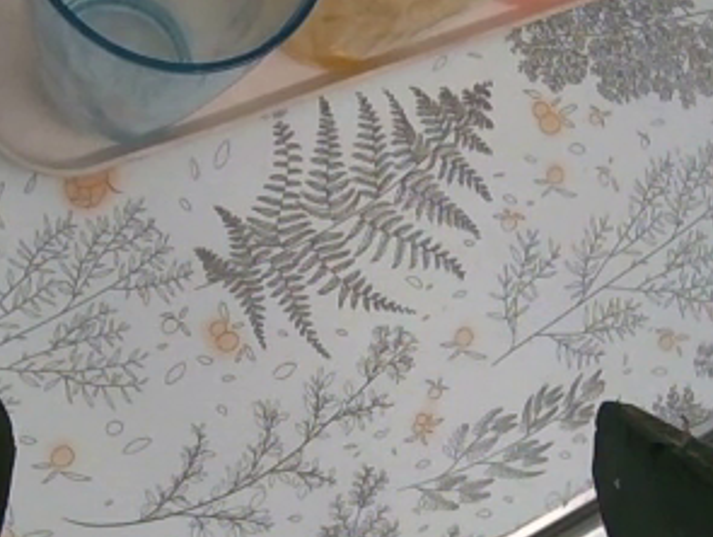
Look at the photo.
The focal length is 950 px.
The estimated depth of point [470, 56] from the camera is 43.5 cm.
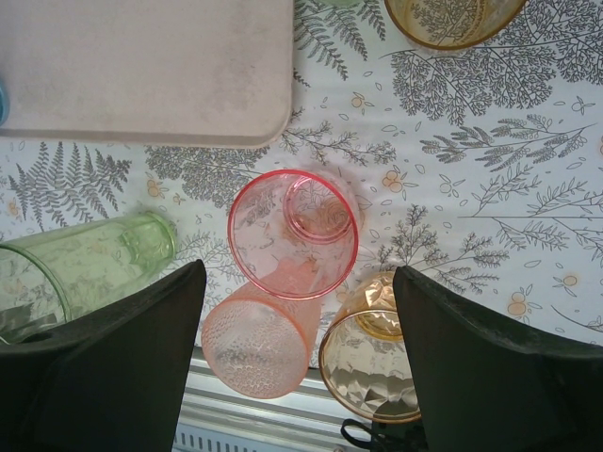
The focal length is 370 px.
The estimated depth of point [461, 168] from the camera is 27.6 cm.
